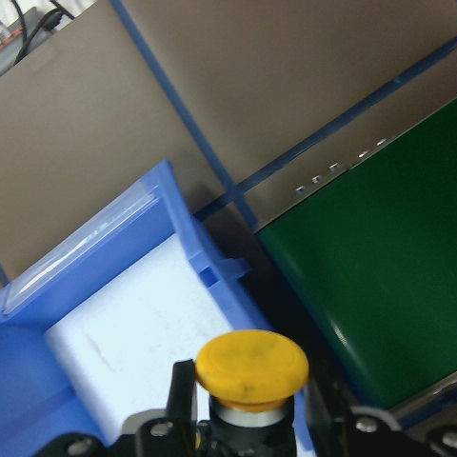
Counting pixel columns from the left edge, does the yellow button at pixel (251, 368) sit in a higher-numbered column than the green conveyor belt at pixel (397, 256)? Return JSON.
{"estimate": "no"}
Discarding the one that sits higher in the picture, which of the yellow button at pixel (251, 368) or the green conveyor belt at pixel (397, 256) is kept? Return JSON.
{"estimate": "the yellow button"}
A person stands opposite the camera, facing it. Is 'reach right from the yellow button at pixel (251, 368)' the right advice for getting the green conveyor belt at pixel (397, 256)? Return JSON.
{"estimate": "no"}
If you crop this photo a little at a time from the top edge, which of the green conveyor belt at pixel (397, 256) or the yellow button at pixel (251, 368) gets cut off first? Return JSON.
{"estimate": "the green conveyor belt"}
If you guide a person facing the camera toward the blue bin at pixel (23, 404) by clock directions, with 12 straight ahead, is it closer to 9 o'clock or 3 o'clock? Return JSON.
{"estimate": "3 o'clock"}
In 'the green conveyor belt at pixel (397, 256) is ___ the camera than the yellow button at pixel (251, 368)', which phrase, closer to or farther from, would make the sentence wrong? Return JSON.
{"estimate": "closer to"}
